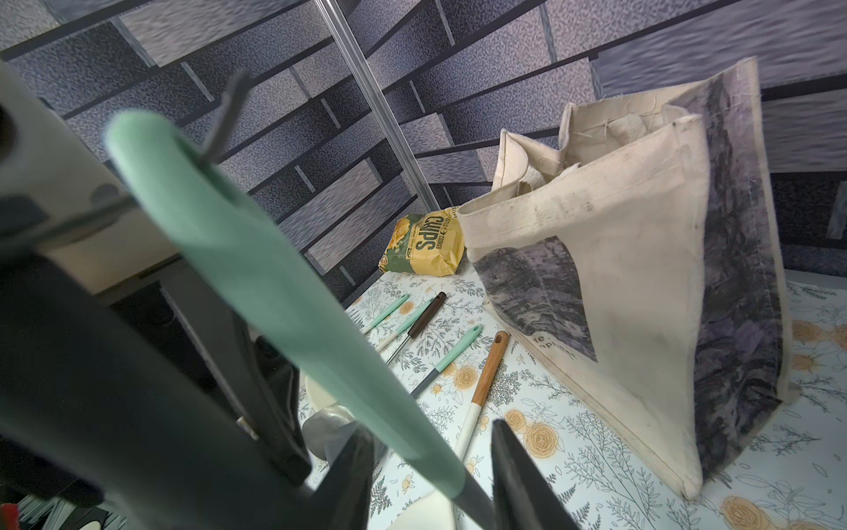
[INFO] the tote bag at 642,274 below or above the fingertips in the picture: above
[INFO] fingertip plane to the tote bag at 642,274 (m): 0.14
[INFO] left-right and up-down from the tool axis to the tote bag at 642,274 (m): right by 0.17 / down by 0.02
